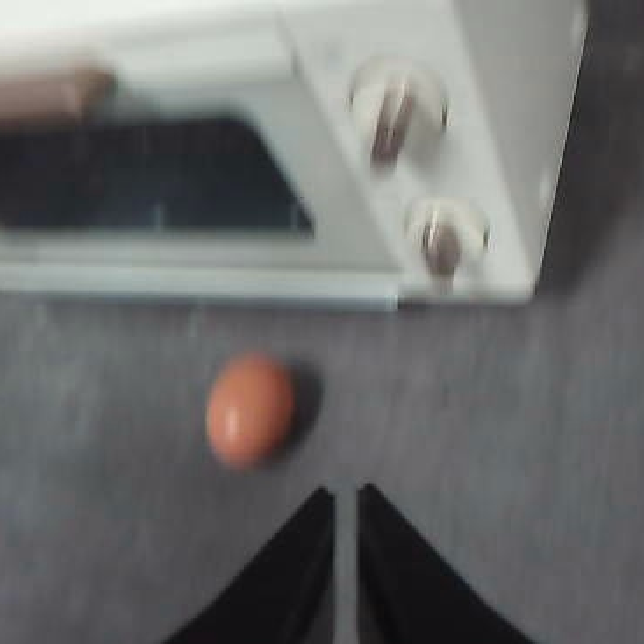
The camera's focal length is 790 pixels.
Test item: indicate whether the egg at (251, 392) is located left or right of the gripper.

Left.

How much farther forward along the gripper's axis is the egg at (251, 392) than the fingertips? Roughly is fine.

0.25 m.

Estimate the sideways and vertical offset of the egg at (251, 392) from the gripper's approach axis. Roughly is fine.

0.04 m left, 0.10 m down.

